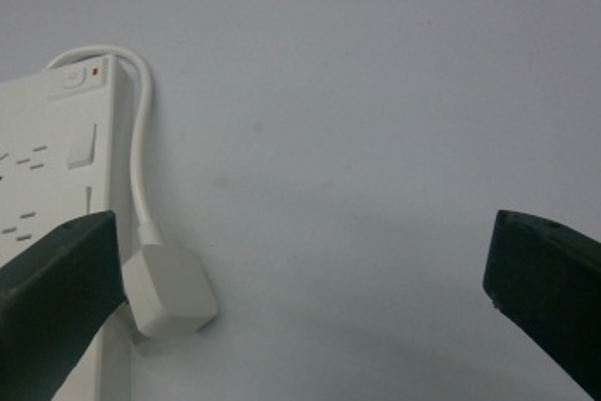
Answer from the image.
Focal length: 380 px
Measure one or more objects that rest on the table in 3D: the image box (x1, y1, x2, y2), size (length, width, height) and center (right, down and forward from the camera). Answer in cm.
1. white power plug: [48, 45, 217, 337]; [20.1, 5.2, 3.7]; [-8.9, -2.4, 19.7] cm

